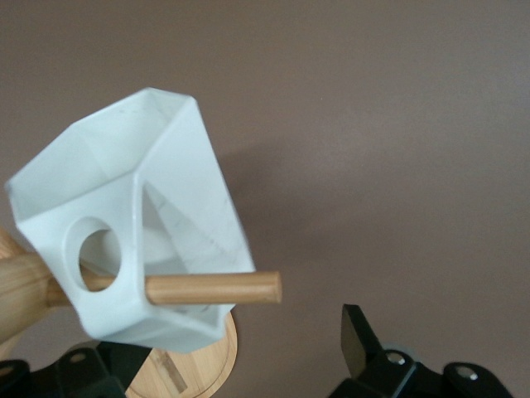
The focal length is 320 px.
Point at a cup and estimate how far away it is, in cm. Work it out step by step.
Location: (166, 191)
Edge pixels: (88, 115), (174, 350)
Apparent span = √((174 - 88)² + (350 - 115)²) = 250 px
Actual span ≈ 9.9 cm
Distance from the camera = focal length × actual span / apparent span = 320 × 9.9 / 250 = 12.7 cm
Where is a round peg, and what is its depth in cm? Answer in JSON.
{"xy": [217, 288], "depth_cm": 9.9}
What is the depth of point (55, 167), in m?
0.12
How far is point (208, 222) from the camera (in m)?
0.15
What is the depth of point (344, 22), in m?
0.43
